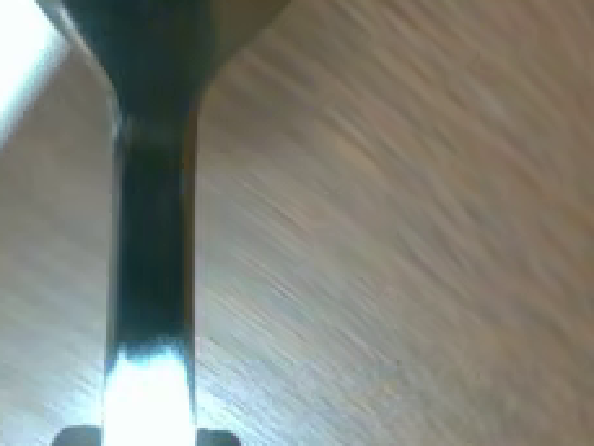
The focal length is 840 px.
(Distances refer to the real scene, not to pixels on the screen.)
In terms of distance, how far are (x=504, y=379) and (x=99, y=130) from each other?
10.8 centimetres

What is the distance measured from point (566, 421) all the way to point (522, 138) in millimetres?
70

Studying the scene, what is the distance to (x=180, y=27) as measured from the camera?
72mm

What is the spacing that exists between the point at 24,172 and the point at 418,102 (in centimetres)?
8.5

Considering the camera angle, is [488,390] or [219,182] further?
[488,390]

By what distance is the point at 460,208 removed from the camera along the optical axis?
0.19 metres

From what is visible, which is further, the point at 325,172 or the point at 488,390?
the point at 488,390

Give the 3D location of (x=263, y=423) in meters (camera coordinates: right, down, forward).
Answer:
(-0.009, 0.047, 0.205)

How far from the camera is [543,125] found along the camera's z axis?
0.605 ft

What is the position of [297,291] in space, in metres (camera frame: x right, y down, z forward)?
(-0.001, 0.015, 0.193)

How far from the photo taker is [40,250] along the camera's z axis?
184 millimetres

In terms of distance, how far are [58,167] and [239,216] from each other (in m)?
0.04

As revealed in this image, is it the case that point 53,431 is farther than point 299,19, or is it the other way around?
point 53,431

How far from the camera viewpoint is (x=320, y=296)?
0.19 meters

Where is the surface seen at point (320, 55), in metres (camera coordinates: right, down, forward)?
(0.004, -0.034, 0.174)

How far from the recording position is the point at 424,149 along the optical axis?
0.603 feet

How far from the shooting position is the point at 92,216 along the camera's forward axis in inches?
7.17

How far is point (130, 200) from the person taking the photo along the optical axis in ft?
0.26

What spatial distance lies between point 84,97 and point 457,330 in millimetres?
98

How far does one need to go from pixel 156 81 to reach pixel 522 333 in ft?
0.48

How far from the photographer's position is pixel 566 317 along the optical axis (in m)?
0.20
